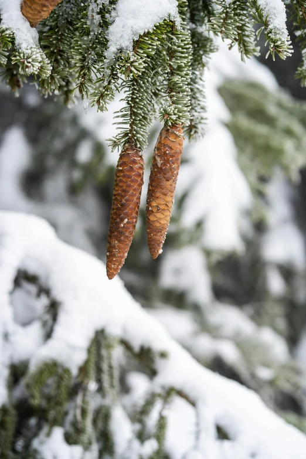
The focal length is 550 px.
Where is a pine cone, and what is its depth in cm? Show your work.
Position in the image: (162, 185)
Opposite edges: (153, 257), (172, 125)
Span in the image = sqrt((172 - 153)**2 + (257 - 125)**2) = 133 px
Actual span ~ 12.6 cm
Distance from the camera = focal length * actual span / span in the image = 550 * 12.6 / 133 = 52.1 cm
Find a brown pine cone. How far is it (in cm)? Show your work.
Position in the image: (123, 207)
Opposite edges: (112, 278), (133, 145)
Span in the image = sqrt((133 - 112)**2 + (278 - 145)**2) = 135 px
Actual span ~ 12.8 cm
Distance from the camera = focal length * actual span / span in the image = 550 * 12.8 / 135 = 52.1 cm
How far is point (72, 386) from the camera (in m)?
0.780
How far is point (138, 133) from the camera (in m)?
0.541
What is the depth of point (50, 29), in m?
0.595
